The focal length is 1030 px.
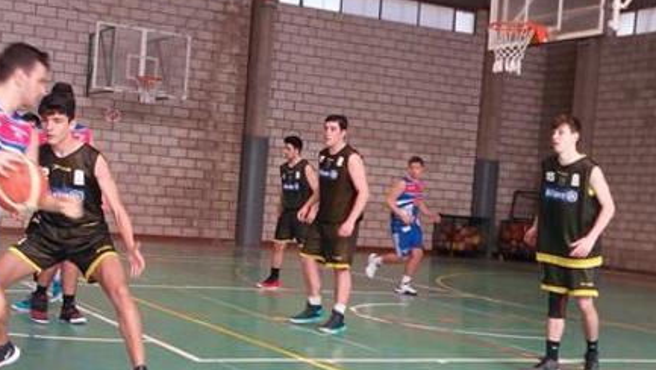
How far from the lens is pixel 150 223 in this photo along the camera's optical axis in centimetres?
2345

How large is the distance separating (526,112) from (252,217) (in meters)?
8.72

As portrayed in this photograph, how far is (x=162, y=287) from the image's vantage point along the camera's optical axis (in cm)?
1277

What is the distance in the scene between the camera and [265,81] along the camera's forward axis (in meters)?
24.1

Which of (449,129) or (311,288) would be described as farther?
(449,129)

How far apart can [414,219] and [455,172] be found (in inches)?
512

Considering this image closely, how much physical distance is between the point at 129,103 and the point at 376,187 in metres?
6.56

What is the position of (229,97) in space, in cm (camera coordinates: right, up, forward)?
(-233, 205, 2440)

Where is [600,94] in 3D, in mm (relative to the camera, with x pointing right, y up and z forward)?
(6655, 2189, 25510)

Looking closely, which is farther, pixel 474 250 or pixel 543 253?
pixel 474 250

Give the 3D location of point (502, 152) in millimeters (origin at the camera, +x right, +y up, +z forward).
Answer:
(4660, 861, 27805)

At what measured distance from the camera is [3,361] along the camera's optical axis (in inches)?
256

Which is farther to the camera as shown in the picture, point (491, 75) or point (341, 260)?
point (491, 75)

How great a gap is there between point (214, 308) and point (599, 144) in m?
16.6

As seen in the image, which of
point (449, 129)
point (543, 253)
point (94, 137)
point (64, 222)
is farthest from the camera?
point (449, 129)

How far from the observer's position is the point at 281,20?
80.8 ft

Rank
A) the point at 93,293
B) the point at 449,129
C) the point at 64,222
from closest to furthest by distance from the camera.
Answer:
the point at 64,222
the point at 93,293
the point at 449,129

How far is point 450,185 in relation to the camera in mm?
26961

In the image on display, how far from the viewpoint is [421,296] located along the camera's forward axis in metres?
14.1

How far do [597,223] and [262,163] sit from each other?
16.8 metres

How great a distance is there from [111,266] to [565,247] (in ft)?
11.8

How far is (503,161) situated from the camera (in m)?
27.9

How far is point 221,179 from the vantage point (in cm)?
2430
